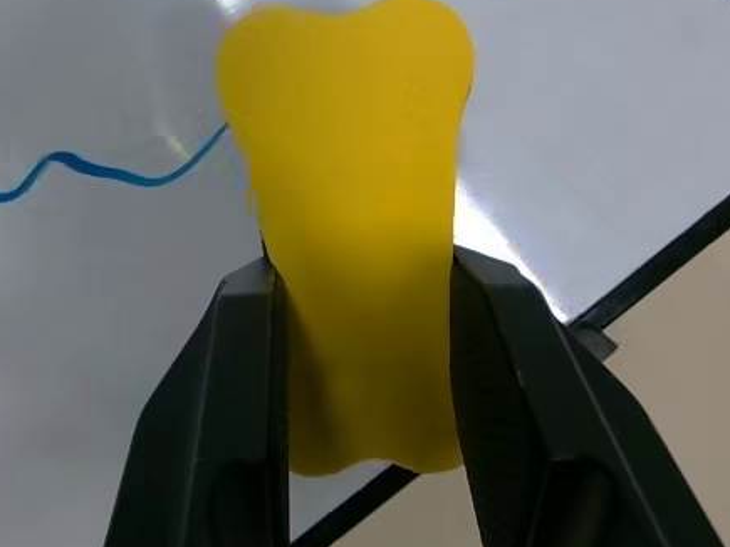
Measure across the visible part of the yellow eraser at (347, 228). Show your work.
True span ≈ 6.4 cm
Edges: (344, 13), (351, 463)
Span in pixels = √((351 - 344)² + (463 - 13)²) = 450 px
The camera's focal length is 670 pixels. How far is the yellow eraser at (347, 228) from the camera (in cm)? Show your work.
Distance = focal length · true span / span in pixels = 670 · 6.4 / 450 = 9.5 cm
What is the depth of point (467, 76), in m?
0.093
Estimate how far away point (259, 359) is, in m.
0.071
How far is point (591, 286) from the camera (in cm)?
12.4
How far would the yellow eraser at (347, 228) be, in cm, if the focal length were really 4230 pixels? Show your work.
Distance = focal length · true span / span in pixels = 4230 · 6.4 / 450 = 60.2 cm
